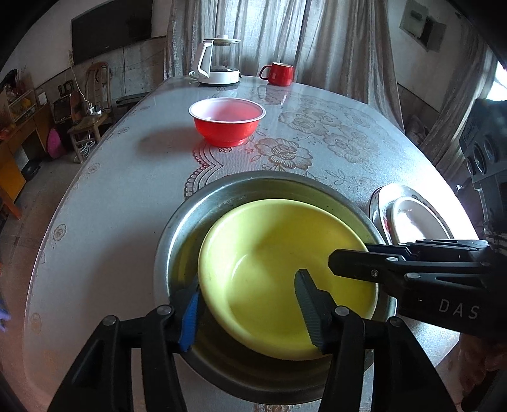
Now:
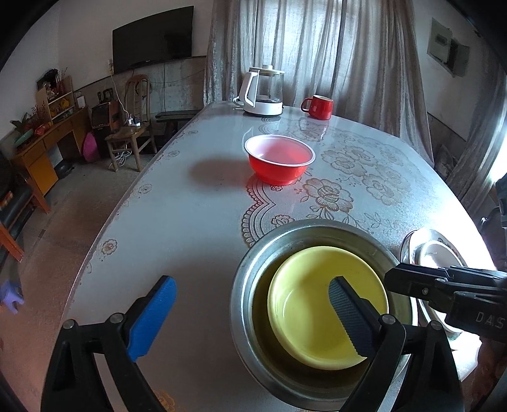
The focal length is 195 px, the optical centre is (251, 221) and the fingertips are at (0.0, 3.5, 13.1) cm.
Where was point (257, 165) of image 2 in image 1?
[202, 127]
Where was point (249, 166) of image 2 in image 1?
[196, 131]
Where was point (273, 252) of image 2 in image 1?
[209, 210]
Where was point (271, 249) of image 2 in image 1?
[205, 206]
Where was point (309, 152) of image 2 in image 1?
[259, 109]
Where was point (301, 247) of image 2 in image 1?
[243, 202]
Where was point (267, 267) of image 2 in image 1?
[203, 227]
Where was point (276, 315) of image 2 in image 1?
[213, 292]
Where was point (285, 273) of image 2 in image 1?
[223, 233]
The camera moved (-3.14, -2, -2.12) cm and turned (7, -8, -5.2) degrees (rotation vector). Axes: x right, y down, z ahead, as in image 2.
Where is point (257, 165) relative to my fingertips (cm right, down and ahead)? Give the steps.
Same point in image 1: (202, 127)
Lens distortion: too large to triangulate
Estimated depth ≈ 28.9 cm
Right of the camera ≈ 0.8 cm
Down from the camera ≈ -8.5 cm
From the fingertips = (right, down, depth) - fingertips = (0.8, -8.5, 28.9) - (0.0, 3.5, 13.1) = (0.8, -12.0, 15.8) cm
If I closed now, would that point be between the fingertips? no
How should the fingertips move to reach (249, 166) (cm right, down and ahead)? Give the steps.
Same point in image 1: (196, 131)
Lens distortion: too large to triangulate
Estimated depth ≈ 35.4 cm
Right of the camera ≈ -0.4 cm
Down from the camera ≈ -10.2 cm
From the fingertips = (right, down, depth) - fingertips = (-0.4, -10.2, 35.4) - (0.0, 3.5, 13.1) = (-0.4, -13.7, 22.3) cm
If I closed now, would that point be between the fingertips? no
